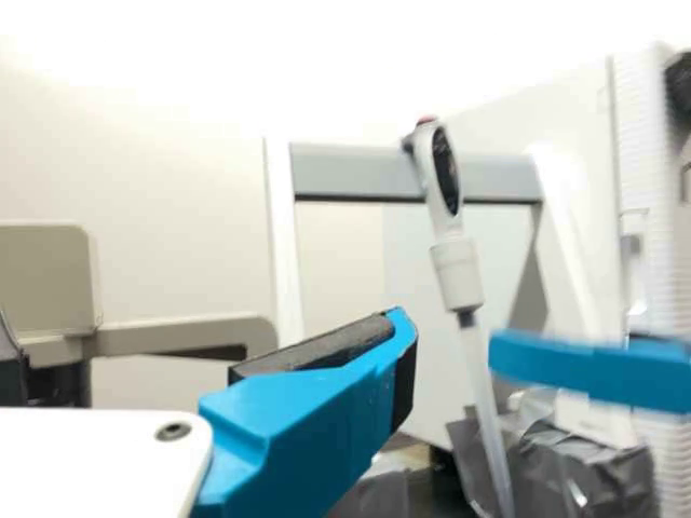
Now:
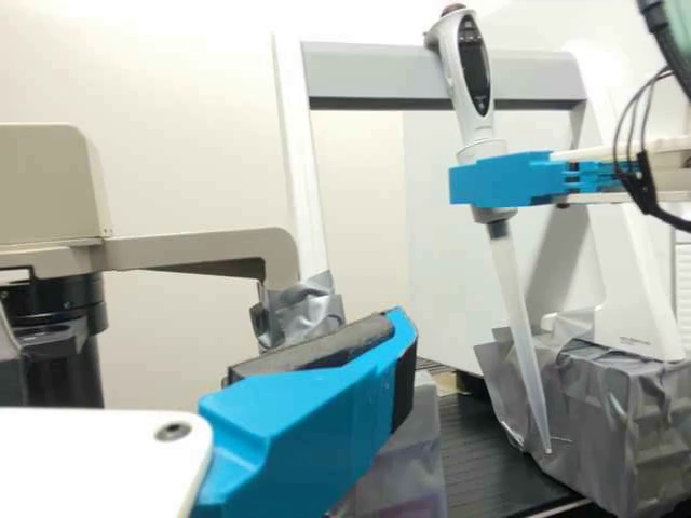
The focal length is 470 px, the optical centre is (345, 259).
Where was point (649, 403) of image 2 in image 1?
[605, 489]
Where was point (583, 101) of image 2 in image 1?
[541, 200]
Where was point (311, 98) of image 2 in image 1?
[297, 195]
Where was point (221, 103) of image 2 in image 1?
[211, 168]
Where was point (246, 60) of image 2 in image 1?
[237, 131]
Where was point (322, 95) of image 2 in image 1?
[307, 192]
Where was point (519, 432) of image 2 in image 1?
[487, 511]
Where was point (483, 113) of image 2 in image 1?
[453, 213]
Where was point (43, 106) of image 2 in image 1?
[36, 166]
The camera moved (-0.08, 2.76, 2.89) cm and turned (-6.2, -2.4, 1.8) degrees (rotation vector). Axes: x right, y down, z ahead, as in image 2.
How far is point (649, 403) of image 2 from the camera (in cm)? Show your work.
In image 1: (605, 489)
Lens distortion: small
Corrected for the turn = (605, 489) rotated by (6.2, 2.4, -1.8) degrees = (625, 425)
Shift in x = 625 - 649 = -24 px
Pixels from centre = 625 - 345 = 280 px
Depth = (focal length * move right - pixels from centre * move ahead) / shift = (470 * (-0.08) - 280 * 2.89) / (-24) = (-37.6 - 809.2) / (-24) = -846.8 / (-24) = 35.3 cm
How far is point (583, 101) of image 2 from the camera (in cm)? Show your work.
In image 1: (541, 200)
Lens distortion: small
Corrected for the turn = (541, 200) rotated by (6.2, 2.4, -1.8) degrees = (566, 139)
Shift in y = 139 - 101 = 38 px
Pixels from centre = 139 - 259 = -120 px
Depth = (focal length * move down - pixels from centre * move ahead) / shift = (470 * 2.76 - (-120) * 2.89) / 38 = (1297.2 - (-346.8)) / 38 = 1644 / 38 = 43.3 cm
